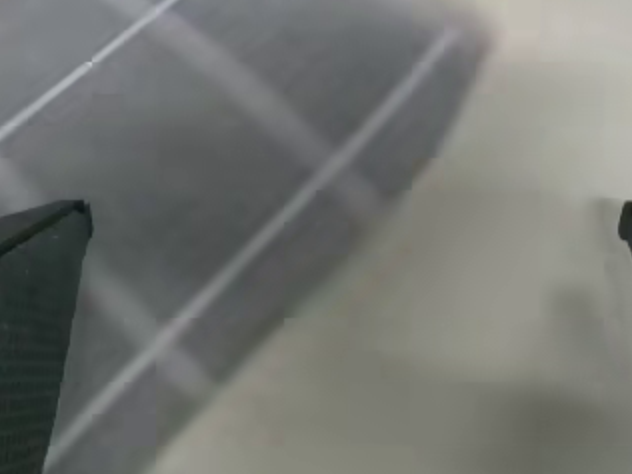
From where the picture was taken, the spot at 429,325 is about 111 millimetres away.
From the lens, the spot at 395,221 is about 116 millimetres away.
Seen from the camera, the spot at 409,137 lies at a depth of 120 millimetres.
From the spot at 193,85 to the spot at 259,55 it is 12 millimetres.
